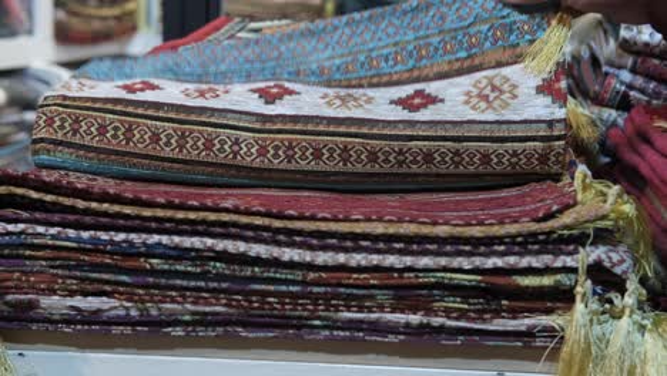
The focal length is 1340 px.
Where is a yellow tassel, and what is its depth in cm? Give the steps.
Location: (622, 218)
Opposite edges: (583, 170), (656, 271)
Size in pixels = √((656 − 583)² + (271 − 170)²) = 125 px
Actual size ≈ 9.5 cm
Distance from the camera = focal length × actual size / size in pixels = 1340 × 9.5 / 125 = 101.8 cm
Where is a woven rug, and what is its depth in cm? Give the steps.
Location: (311, 133)
Opposite edges: (33, 133), (563, 133)
Size in pixels = 563 − 33 = 530 px
Actual size ≈ 41.9 cm
Distance from the camera = focal length × actual size / size in pixels = 1340 × 41.9 / 530 = 105.9 cm
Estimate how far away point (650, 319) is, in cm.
97.3
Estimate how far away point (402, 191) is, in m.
1.080
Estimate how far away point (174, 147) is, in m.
1.049
